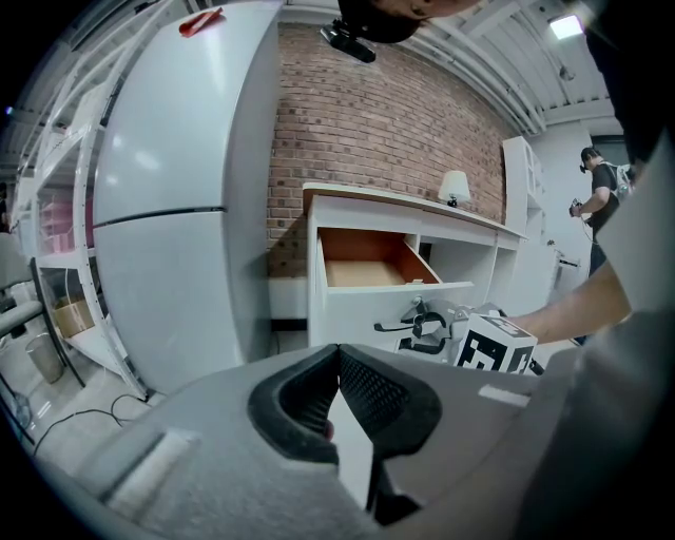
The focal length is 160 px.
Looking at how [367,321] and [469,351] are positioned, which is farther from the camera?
[367,321]

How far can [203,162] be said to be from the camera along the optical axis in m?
0.241

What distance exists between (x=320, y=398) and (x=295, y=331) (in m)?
1.008

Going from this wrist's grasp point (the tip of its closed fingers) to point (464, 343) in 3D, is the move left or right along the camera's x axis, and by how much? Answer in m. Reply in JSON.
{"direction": "right", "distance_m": 0.136}

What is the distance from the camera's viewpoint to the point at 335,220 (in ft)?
1.316

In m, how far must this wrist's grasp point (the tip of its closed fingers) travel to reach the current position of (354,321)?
0.163

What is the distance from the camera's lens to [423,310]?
24.5 cm

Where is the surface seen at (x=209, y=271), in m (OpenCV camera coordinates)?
(-0.287, 0.007, 0.303)

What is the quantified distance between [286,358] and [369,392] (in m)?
0.052

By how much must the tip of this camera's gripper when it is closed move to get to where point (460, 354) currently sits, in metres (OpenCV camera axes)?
(0.134, 0.046, 0.033)

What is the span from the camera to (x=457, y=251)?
0.838 metres

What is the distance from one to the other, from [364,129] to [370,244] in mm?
870

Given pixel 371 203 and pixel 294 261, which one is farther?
pixel 294 261

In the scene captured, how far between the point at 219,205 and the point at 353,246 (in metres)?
0.395

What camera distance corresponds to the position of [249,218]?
506mm

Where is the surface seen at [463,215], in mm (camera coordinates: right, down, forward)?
(408, -171, 422)

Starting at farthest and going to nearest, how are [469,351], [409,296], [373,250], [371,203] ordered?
1. [373,250]
2. [371,203]
3. [409,296]
4. [469,351]

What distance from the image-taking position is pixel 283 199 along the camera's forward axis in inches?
33.32

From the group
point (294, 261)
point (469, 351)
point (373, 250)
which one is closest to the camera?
point (469, 351)

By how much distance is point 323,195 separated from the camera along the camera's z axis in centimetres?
37.5

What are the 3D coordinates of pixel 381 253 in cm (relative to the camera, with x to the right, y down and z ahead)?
(15.6, -5.3, 55.1)

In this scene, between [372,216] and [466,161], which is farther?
[466,161]

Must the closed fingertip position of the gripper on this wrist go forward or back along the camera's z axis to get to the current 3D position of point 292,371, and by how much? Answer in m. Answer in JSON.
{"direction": "back", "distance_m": 0.039}

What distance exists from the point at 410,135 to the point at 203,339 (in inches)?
61.64

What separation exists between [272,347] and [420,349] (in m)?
0.878

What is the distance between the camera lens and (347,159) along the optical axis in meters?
0.861

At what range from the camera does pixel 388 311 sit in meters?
0.265
